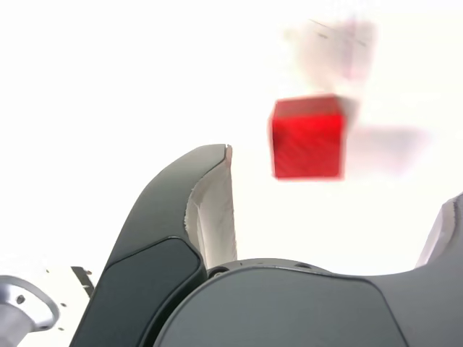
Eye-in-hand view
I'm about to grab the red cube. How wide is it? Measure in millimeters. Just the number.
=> 39
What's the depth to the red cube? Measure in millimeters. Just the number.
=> 161
